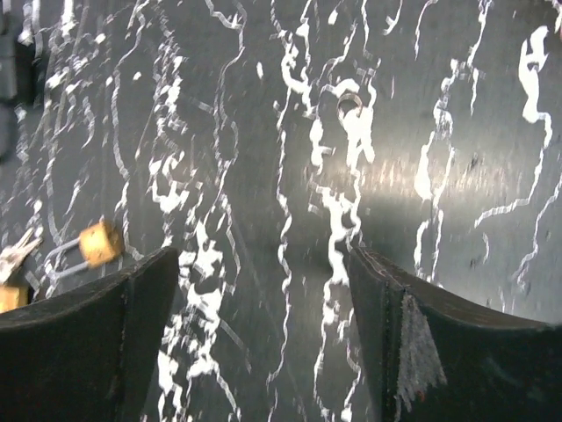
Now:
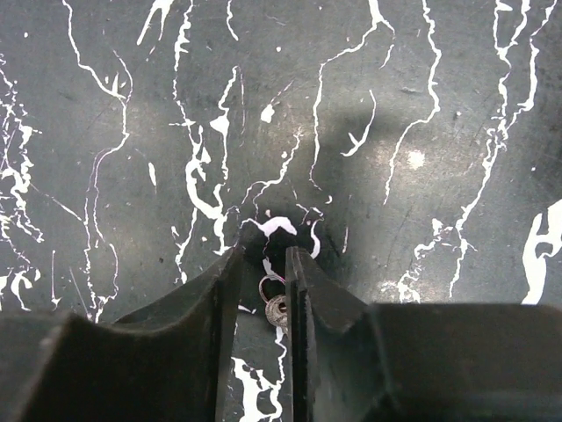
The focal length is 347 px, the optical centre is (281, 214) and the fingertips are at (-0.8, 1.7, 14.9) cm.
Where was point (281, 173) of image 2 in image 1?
[345, 51]
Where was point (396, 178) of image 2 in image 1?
[421, 39]
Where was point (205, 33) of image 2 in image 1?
out of view
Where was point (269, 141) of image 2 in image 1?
[334, 33]
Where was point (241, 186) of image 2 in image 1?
[320, 65]
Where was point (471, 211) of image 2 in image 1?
[477, 49]
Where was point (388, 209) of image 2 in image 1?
[419, 62]
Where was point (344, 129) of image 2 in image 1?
[384, 15]
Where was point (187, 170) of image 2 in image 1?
[282, 64]
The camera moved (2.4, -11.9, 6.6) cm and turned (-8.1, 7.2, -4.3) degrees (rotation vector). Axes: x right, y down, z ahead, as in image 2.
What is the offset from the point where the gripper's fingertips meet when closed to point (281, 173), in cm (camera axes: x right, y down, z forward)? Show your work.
Match in image 1: (345, 51)
Lens distortion: small
Without the rotation = (345, 51) rotated by (8.1, -7.2, 4.3) degrees = (319, -6)
Parallax in y = -6 - 173 = -179 px
Pixels from centre = -6 - 214 = -220 px
Depth = (focal length * move down - pixels from centre * move ahead) / parallax = (347 * (-11.9) - (-220) * 6.6) / (-179) = (-4129.3 - (-1452)) / (-179) = -2677.3 / (-179) = 15.0 cm
Right of the camera = (x - centre x) * depth / focal length = (281 - 281) * 15.0 / 347 = 0.0 cm
Down from the camera = (y - centre y) * depth / focal length = (173 - 214) * 15.0 / 347 = -1.8 cm
From the fingertips = (right, down, depth) - fingertips = (0.0, -1.8, 15.0) - (-0.8, 1.7, 14.9) = (0.8, -3.5, 0.1) cm
If I closed now, would that point be between the fingertips? no
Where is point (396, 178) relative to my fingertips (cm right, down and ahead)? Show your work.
Match in image 1: (421, 39)
Lens distortion: small
Without the rotation = (421, 39) rotated by (8.1, -7.2, 4.3) degrees = (397, -7)
Parallax in y = -7 - 178 = -185 px
Pixels from centre = -7 - 214 = -221 px
Depth = (focal length * move down - pixels from centre * move ahead) / parallax = (347 * (-11.9) - (-221) * 6.6) / (-185) = (-4129.3 - (-1458.6)) / (-185) = -2670.7 / (-185) = 14.4 cm
Right of the camera = (x - centre x) * depth / focal length = (396 - 281) * 14.4 / 347 = 4.8 cm
Down from the camera = (y - centre y) * depth / focal length = (178 - 214) * 14.4 / 347 = -1.5 cm
From the fingertips = (right, down, depth) - fingertips = (4.8, -1.5, 14.4) - (-0.8, 1.7, 14.9) = (5.6, -3.2, -0.5) cm
If I closed now, would that point be between the fingertips? no
